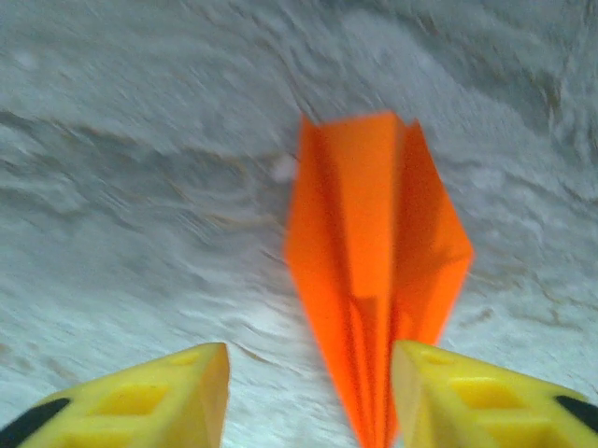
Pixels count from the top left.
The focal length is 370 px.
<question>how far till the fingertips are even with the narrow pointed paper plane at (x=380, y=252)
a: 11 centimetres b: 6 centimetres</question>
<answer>a: 11 centimetres</answer>
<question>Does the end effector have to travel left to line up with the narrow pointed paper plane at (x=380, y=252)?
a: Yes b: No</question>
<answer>b: No</answer>
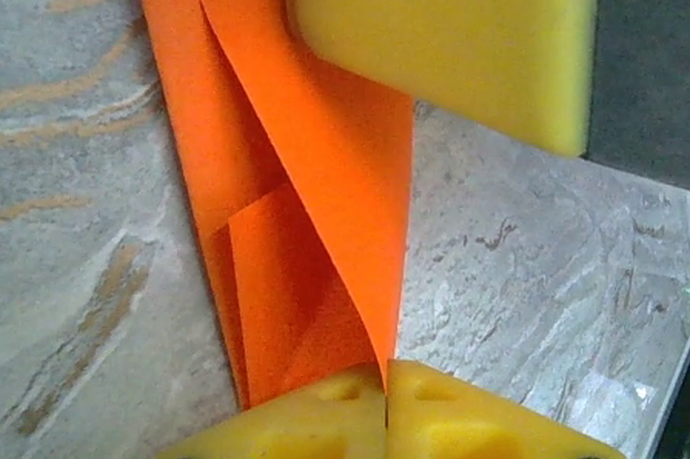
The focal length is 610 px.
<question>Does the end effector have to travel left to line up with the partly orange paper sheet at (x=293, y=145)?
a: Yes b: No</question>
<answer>a: Yes</answer>
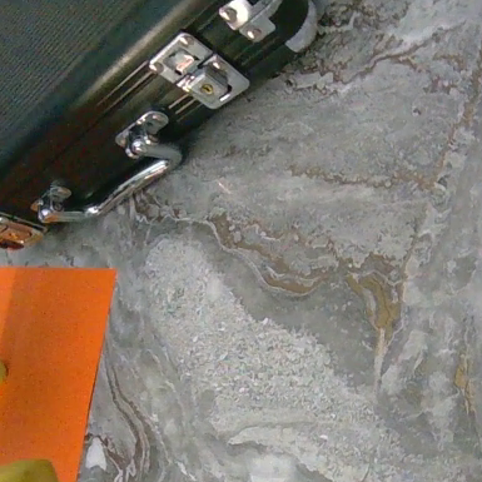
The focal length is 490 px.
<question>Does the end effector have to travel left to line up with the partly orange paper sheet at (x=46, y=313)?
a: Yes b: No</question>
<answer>a: Yes</answer>
